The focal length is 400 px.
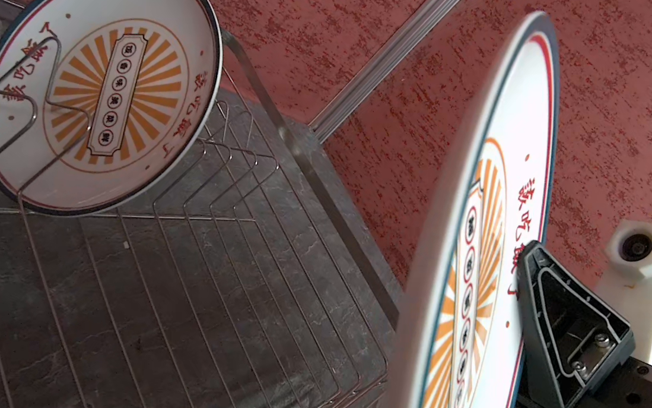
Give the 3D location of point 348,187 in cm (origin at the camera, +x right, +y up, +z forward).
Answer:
(5.4, 3.0, 86.3)

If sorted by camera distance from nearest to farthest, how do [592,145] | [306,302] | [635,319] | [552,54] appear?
[552,54] → [635,319] → [306,302] → [592,145]

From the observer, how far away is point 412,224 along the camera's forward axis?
769 mm

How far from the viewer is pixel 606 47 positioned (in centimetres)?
60.0

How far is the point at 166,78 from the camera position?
0.990 ft

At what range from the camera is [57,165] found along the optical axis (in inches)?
11.92

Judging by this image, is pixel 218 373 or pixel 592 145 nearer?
pixel 218 373

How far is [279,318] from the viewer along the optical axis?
16.90 inches

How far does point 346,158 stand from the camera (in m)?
0.873

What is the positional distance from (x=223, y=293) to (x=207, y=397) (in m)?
0.096

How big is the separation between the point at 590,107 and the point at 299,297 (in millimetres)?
542

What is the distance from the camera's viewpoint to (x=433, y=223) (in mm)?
76

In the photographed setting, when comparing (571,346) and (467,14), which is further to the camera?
(467,14)

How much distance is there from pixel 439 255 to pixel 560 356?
0.175m

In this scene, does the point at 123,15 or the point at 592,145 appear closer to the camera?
the point at 123,15

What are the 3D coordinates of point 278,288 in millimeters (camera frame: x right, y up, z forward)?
(-49, -89, 458)

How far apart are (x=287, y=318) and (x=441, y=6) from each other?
24.56 inches

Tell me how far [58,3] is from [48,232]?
0.158 metres

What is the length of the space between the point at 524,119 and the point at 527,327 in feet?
0.332

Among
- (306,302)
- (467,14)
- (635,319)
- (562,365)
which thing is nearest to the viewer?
(562,365)

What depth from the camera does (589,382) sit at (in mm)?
188

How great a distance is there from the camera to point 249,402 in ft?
1.122

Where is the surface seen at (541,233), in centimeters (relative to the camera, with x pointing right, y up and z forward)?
(11.2, -1.5, 19.3)
